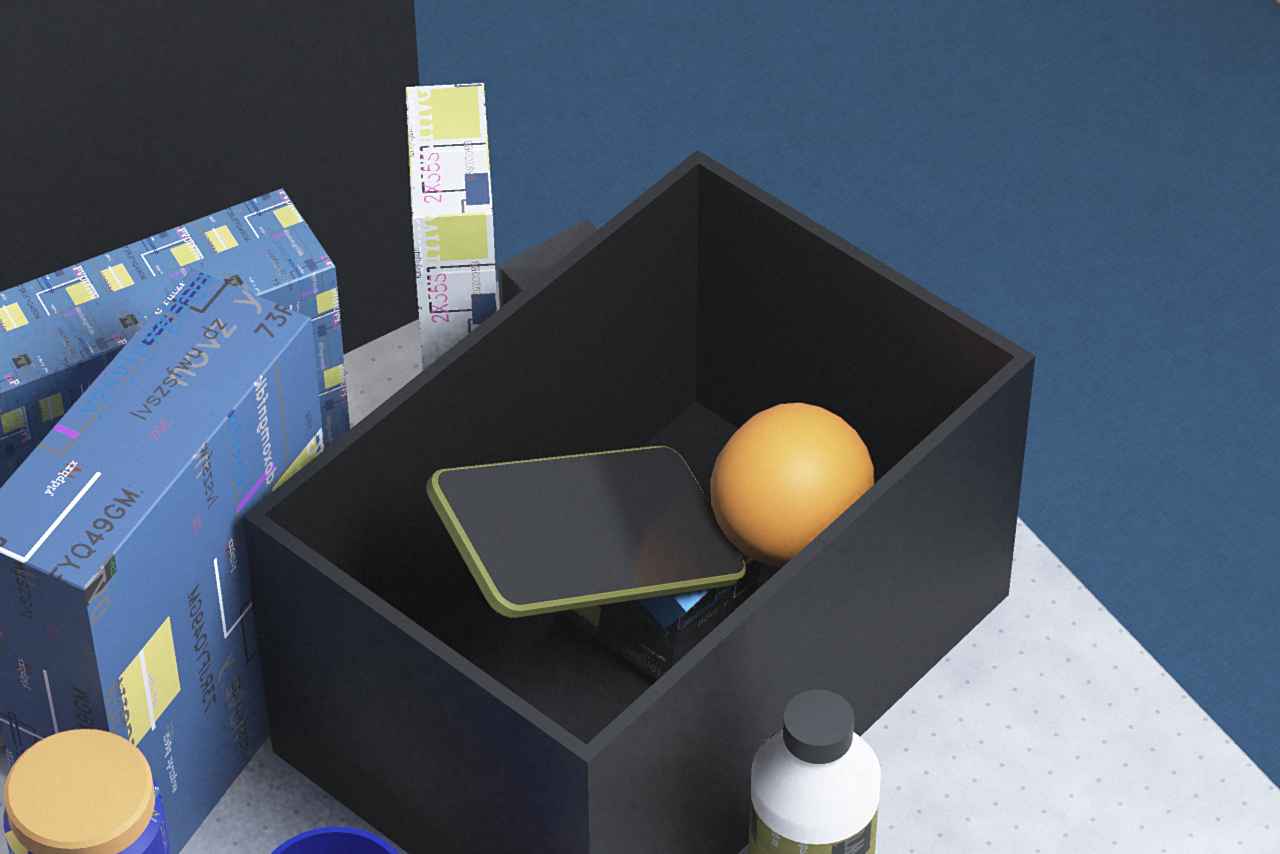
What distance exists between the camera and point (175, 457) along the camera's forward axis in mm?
1576

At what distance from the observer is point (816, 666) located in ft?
5.492

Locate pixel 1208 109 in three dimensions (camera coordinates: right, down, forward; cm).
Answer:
(51.1, -28.5, 338.9)

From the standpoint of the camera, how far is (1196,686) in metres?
2.957

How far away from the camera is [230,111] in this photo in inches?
88.11

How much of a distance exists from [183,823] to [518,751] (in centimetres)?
20.8

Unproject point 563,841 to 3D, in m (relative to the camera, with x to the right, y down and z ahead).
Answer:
(-0.032, 0.176, 1.597)

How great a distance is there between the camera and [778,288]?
1.784 m

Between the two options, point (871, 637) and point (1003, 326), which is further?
point (1003, 326)

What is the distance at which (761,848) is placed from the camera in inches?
64.82

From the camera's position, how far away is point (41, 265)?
7.317ft

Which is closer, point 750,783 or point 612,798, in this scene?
point 612,798

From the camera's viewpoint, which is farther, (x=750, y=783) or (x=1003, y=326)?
(x=1003, y=326)

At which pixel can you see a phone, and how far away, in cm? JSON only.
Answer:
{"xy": [584, 529], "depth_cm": 166.2}

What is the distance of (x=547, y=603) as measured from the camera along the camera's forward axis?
63.69 inches

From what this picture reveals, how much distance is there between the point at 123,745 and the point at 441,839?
172 mm

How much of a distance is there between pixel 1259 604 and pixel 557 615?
4.337 ft

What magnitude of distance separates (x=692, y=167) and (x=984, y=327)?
0.166m
